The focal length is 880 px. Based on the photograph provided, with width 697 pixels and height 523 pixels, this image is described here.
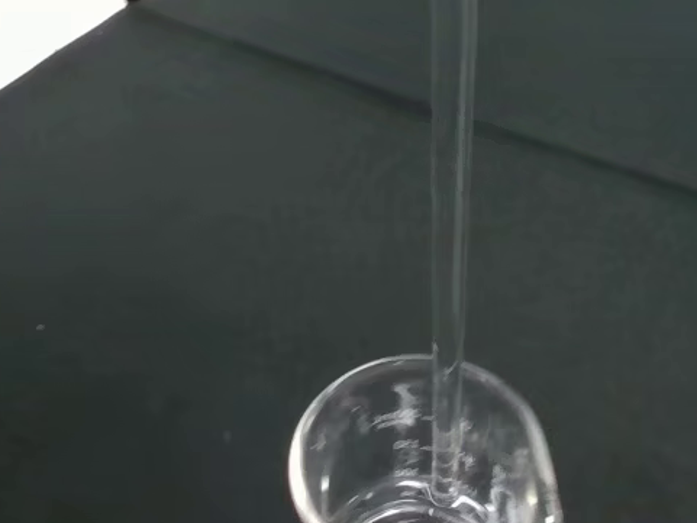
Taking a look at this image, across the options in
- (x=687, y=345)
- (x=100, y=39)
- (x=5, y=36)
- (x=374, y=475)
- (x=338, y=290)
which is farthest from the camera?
(x=5, y=36)

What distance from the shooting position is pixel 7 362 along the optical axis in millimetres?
382

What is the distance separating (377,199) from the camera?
1.453 ft

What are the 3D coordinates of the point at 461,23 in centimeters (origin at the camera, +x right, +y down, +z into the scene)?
(6.9, -14.6, 54.7)

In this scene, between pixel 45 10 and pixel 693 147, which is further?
pixel 45 10

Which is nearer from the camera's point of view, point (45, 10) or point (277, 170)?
point (277, 170)

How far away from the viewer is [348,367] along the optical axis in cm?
37.2

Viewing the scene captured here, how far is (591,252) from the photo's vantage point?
41.0cm

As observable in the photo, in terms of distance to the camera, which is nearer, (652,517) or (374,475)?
(374,475)

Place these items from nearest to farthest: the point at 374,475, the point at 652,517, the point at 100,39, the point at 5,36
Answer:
the point at 374,475, the point at 652,517, the point at 100,39, the point at 5,36

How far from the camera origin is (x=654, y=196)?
0.434 m

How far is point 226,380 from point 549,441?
132 millimetres

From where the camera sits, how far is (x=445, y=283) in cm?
40.2

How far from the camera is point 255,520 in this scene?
0.324 m

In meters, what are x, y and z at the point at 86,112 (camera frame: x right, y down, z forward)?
(-0.150, -0.085, 0.505)

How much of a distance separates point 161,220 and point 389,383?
21.8 cm

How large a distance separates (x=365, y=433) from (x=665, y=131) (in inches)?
11.24

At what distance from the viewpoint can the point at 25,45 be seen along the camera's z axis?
1944 millimetres

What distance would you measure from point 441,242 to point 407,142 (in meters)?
0.077

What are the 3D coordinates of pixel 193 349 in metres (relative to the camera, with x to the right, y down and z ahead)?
(-0.067, 0.038, 0.381)

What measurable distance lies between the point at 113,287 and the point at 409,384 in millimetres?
199

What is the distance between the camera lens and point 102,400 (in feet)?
1.198

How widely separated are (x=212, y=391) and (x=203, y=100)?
0.207 metres
